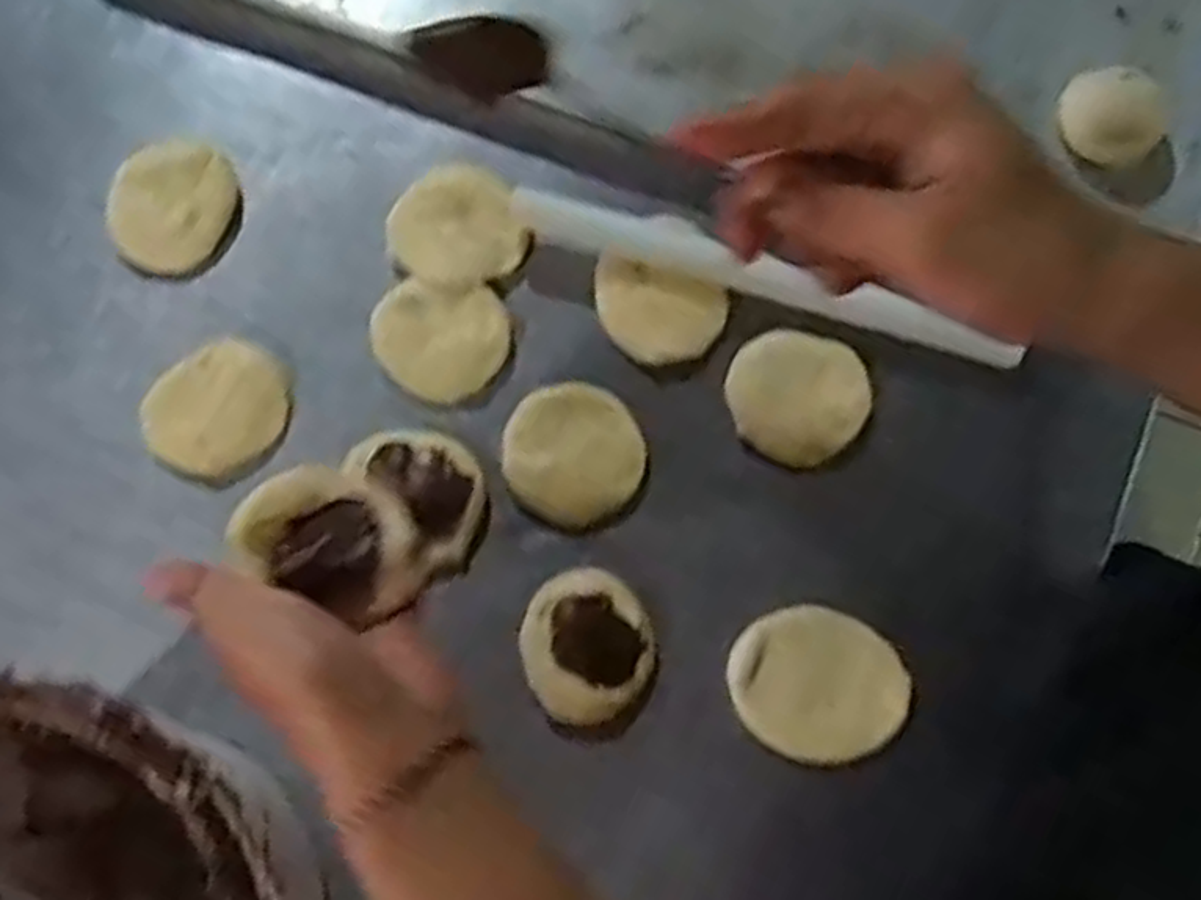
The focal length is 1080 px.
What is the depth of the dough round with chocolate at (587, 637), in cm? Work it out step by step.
Opposite edges: (586, 567), (586, 727)
Physical size ≈ 8.4 cm
Size in pixels = 727 − 567 = 160 px
Distance from the camera = focal length × physical size / size in pixels = 1080 × 8.4 / 160 = 56.7 cm
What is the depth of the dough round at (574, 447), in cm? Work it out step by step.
Opposite edges: (574, 381), (574, 530)
Physical size ≈ 8.2 cm
Size in pixels = 530 − 381 = 149 px
Distance from the camera = focal length × physical size / size in pixels = 1080 × 8.2 / 149 = 59.4 cm
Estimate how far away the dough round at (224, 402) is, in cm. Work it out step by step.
Opposite edges: (138, 410), (291, 410)
Physical size ≈ 8.5 cm
Size in pixels = 291 − 138 = 153 px
Distance from the camera = focal length × physical size / size in pixels = 1080 × 8.5 / 153 = 60.0 cm
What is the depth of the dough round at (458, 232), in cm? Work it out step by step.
Opposite edges: (385, 233), (531, 234)
Physical size ≈ 8.4 cm
Size in pixels = √((531 − 385)² + (234 − 233)²) = 146 px
Distance from the camera = focal length × physical size / size in pixels = 1080 × 8.4 / 146 = 62.1 cm
